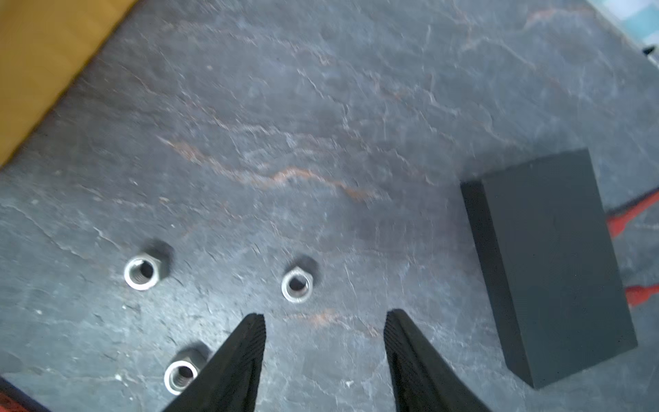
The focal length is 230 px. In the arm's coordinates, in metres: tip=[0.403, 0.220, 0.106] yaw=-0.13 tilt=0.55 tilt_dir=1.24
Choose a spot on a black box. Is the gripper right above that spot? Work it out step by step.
Black box: pixel (534, 206)
Going straight down, the gripper lands at: (312, 278)
Offset right in the image ≈ 0.173 m
Offset up in the image ≈ 0.054 m
Image right, in the arm's axes = (cos(yaw), sin(yaw)) = (cos(-0.13), sin(-0.13)) = (0.992, -0.130)
Image up, in the arm's axes = (-sin(yaw), cos(yaw)) = (0.130, 0.992)
Move = offset right * image right + offset up * image up = 0.173 * (0.992, -0.130) + 0.054 * (0.130, 0.992) = (0.179, 0.031) m
New position = tip + move = (0.403, 0.220) + (0.179, 0.031) = (0.582, 0.251) m
Length of the move = sqrt(0.179^2 + 0.031^2) = 0.182 m
Lined up (within 0.02 m)? 0.182 >= 0.02, so no
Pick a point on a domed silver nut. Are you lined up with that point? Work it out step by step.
Domed silver nut: pixel (188, 362)
Going straight down, the gripper lands at: (312, 278)
Offset right in the image ≈ -0.091 m
Offset up in the image ≈ -0.056 m
Image right, in the arm's axes = (cos(yaw), sin(yaw)) = (cos(-0.13), sin(-0.13)) = (0.992, -0.130)
Image up, in the arm's axes = (-sin(yaw), cos(yaw)) = (0.130, 0.992)
Move = offset right * image right + offset up * image up = -0.091 * (0.992, -0.130) + (-0.056) * (0.130, 0.992) = (-0.098, -0.044) m
New position = tip + move = (0.403, 0.220) + (-0.098, -0.044) = (0.305, 0.176) m
Length of the move = sqrt((-0.098)^2 + (-0.044)^2) = 0.107 m
Lined up (within 0.02 m)? 0.107 >= 0.02, so no
